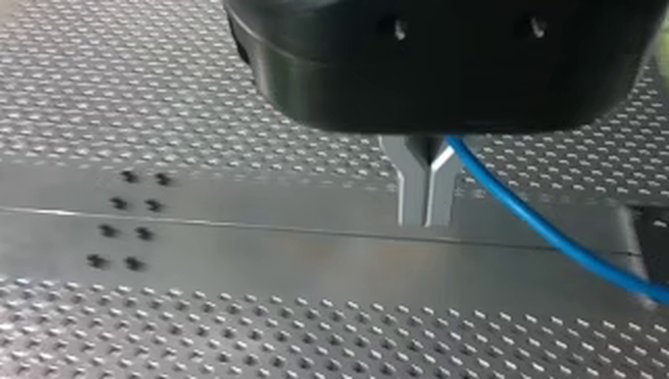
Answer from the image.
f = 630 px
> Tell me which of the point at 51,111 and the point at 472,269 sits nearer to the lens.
The point at 472,269.
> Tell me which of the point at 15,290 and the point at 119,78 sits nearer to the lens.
The point at 15,290.
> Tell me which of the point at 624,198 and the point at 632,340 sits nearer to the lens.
The point at 632,340.
